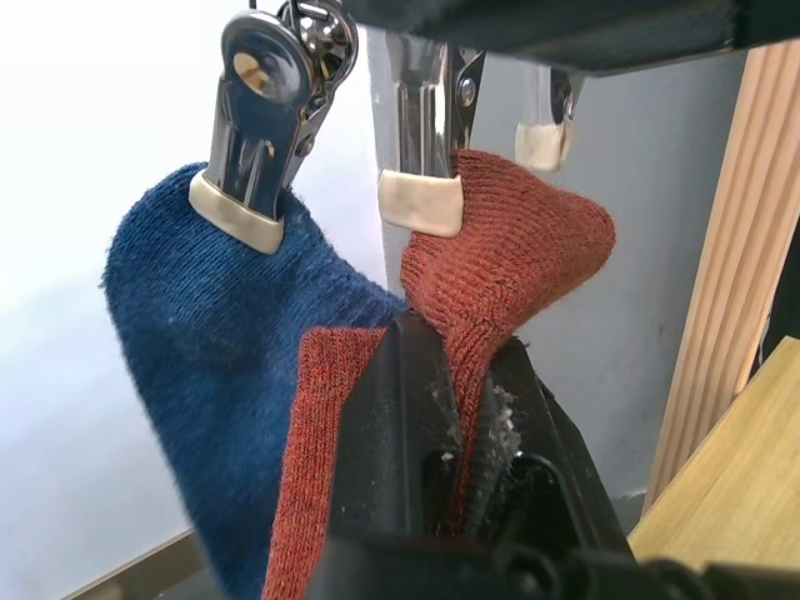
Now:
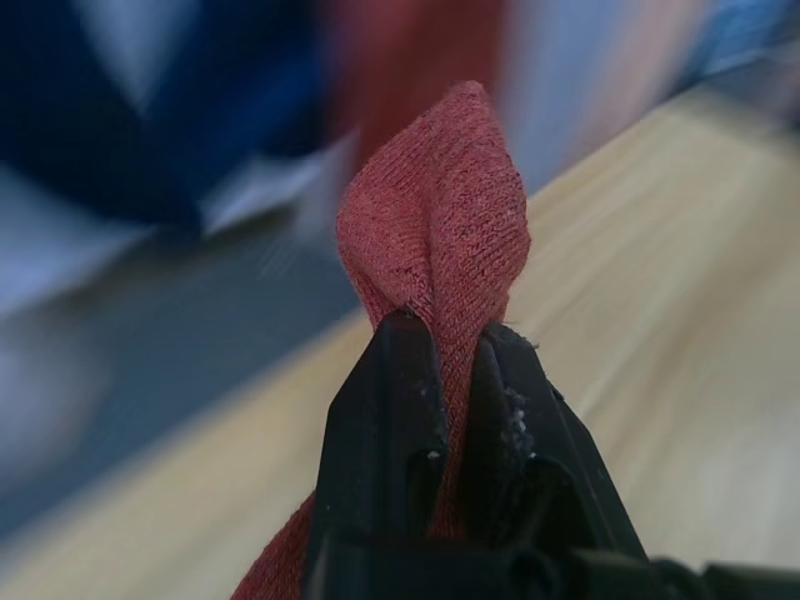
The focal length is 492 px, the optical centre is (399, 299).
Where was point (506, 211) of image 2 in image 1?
moved
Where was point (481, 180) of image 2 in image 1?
moved
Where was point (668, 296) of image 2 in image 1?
out of view
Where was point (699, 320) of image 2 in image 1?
out of view
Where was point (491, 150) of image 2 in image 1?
moved
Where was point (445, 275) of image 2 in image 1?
moved
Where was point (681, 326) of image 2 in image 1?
out of view
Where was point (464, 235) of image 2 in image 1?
moved
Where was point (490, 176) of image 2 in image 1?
moved
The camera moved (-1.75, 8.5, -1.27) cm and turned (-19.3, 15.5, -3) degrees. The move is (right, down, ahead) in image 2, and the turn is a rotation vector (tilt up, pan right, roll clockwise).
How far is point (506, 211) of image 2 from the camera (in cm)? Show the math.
In image 1: it moved, so can't triangulate
Depth ~ 8.8 cm
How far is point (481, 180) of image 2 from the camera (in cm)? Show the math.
In image 1: it moved, so can't triangulate
Depth ~ 9.2 cm
